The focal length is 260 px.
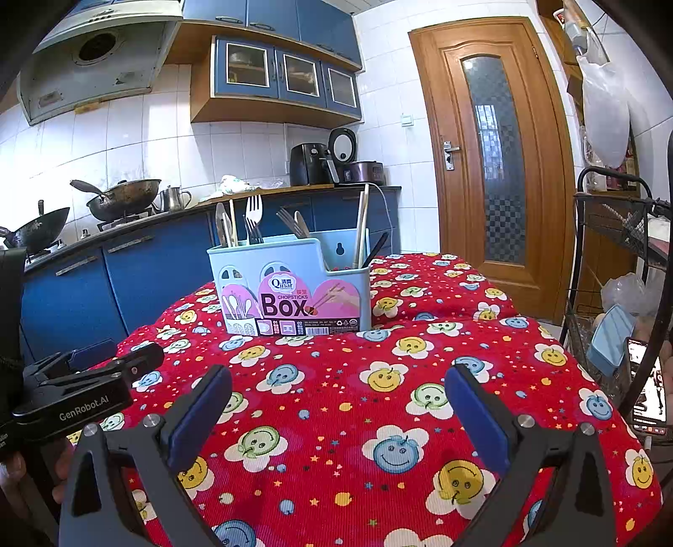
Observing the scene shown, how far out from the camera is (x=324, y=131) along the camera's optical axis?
65.39 inches

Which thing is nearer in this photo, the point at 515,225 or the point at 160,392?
the point at 160,392

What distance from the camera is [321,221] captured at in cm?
114.2

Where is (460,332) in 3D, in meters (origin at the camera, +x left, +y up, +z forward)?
(-0.127, -0.041, 0.242)

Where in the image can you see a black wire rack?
(614, 235)

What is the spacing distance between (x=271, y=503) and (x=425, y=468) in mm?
86

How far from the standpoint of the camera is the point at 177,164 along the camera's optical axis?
1.007 m

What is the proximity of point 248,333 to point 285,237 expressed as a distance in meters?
0.131

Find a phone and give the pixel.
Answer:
[648,386]

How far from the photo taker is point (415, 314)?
1.059 feet

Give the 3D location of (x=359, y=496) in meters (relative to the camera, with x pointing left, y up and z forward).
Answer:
(-0.011, -0.106, 0.104)

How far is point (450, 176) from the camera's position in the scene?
1.307 m

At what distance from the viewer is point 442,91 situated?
109.9 cm

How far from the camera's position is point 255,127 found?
4.186 feet

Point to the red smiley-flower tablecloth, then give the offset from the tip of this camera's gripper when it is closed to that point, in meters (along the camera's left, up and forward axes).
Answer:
(358,404), offset (-0.014, -0.044, 0.045)

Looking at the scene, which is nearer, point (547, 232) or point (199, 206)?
point (199, 206)

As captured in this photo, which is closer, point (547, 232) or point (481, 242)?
point (547, 232)

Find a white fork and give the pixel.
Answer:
(253,212)

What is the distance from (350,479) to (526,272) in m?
1.547

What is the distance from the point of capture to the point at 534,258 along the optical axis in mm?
1140

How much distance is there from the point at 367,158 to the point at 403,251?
28.00 inches
